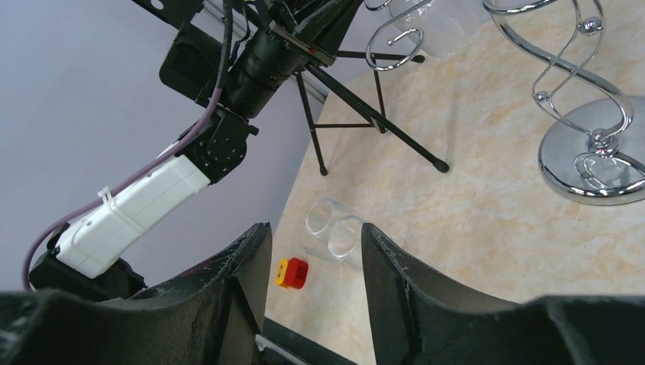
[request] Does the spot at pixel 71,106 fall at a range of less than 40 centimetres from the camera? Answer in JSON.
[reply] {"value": false}
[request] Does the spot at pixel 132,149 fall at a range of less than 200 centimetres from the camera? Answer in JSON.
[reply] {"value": true}
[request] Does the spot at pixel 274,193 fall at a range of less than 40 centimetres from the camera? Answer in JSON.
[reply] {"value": false}
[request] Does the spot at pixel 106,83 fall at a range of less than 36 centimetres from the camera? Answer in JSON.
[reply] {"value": false}
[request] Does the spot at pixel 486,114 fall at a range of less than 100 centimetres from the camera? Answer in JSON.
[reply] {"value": true}
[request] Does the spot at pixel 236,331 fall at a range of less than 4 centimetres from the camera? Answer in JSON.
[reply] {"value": false}
